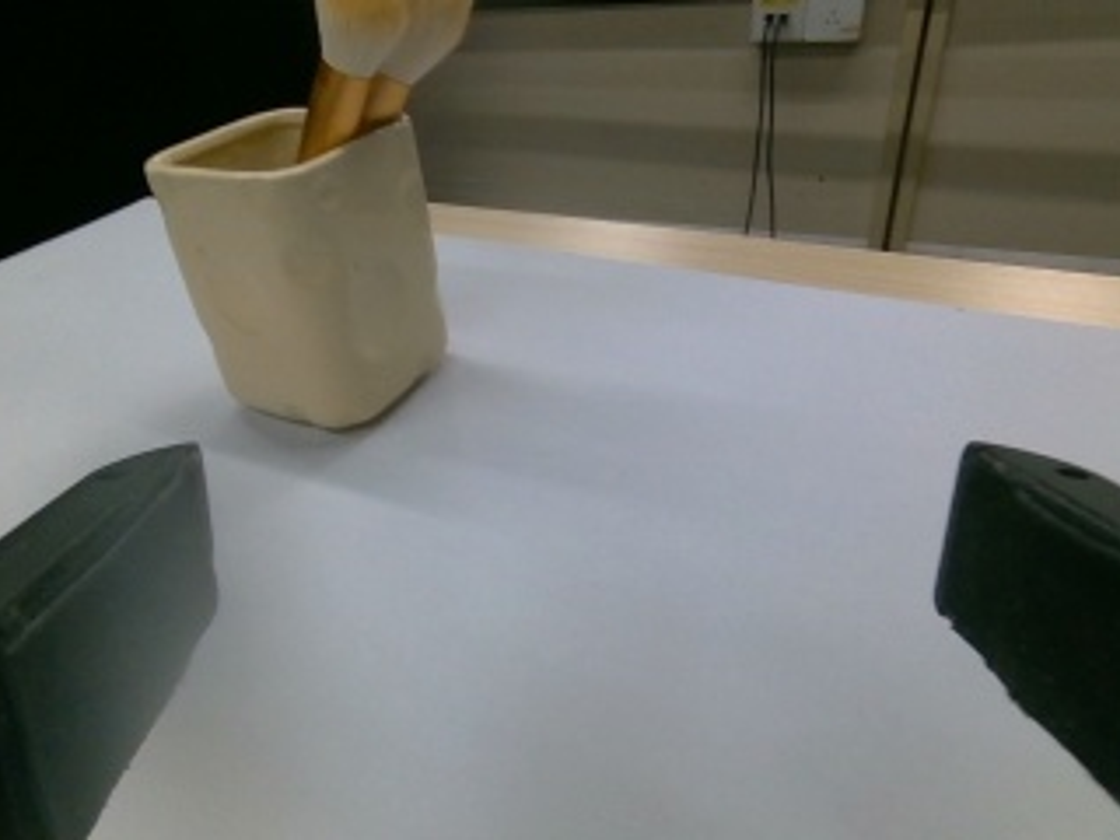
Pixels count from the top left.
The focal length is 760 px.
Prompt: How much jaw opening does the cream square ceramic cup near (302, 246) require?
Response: Approximately 9.5 cm.

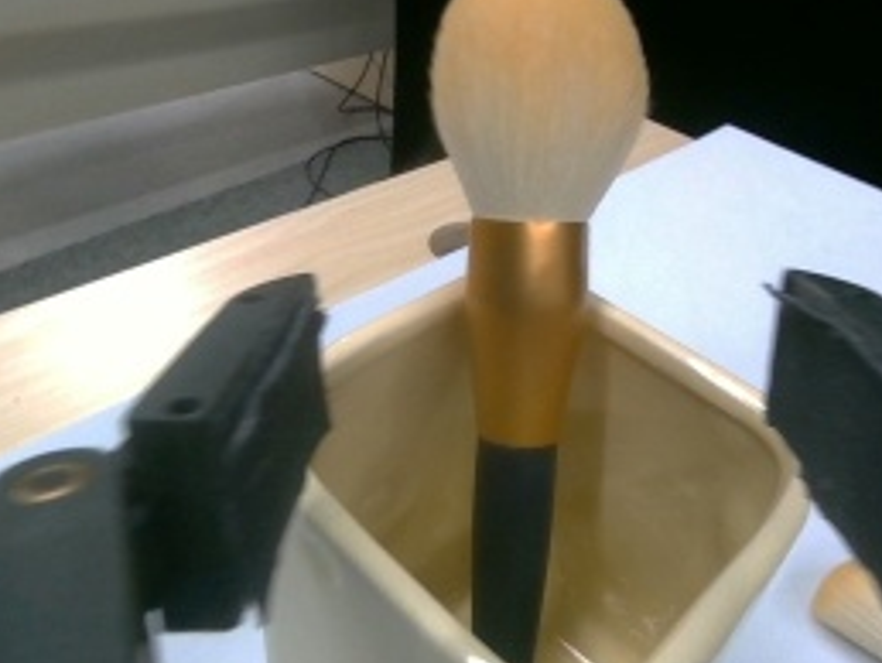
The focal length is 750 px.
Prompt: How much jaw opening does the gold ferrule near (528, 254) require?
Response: Approximately 2.1 cm.

